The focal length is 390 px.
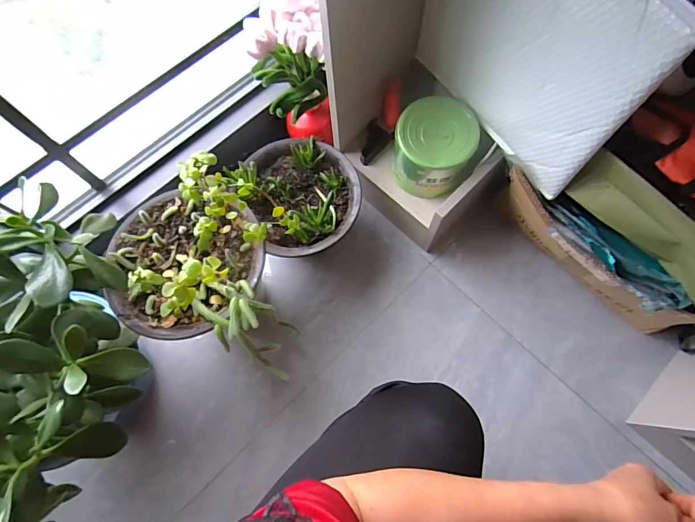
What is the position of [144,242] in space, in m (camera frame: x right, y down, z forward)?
(-0.295, -0.027, 0.568)

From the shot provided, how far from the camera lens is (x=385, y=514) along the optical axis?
0.997ft

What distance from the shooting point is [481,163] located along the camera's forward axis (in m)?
0.645

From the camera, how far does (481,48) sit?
1.795 ft

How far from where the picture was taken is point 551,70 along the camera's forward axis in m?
0.462

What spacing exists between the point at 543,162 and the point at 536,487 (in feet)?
1.369

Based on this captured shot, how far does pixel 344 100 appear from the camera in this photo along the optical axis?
2.009 feet

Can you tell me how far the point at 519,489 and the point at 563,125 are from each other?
1.364ft

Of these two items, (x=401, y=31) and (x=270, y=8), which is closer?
(x=270, y=8)

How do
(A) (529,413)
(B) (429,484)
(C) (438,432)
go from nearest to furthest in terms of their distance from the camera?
1. (B) (429,484)
2. (C) (438,432)
3. (A) (529,413)

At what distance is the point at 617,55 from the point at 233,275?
51.0 cm

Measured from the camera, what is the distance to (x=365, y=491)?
1.023 ft

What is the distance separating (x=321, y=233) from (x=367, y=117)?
244 mm

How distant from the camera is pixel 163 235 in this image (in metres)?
0.575

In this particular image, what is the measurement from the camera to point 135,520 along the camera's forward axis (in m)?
0.675

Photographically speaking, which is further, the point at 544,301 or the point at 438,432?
the point at 544,301

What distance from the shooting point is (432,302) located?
0.751m

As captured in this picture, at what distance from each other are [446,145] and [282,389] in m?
0.510

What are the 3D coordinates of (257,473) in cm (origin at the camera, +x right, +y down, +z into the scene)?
(-15.3, 36.1, 66.2)

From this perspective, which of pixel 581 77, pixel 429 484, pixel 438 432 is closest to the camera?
pixel 429 484

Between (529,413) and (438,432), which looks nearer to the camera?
(438,432)

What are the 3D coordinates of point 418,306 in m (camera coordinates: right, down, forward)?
(0.136, 0.087, 0.749)

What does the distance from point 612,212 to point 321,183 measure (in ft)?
1.460
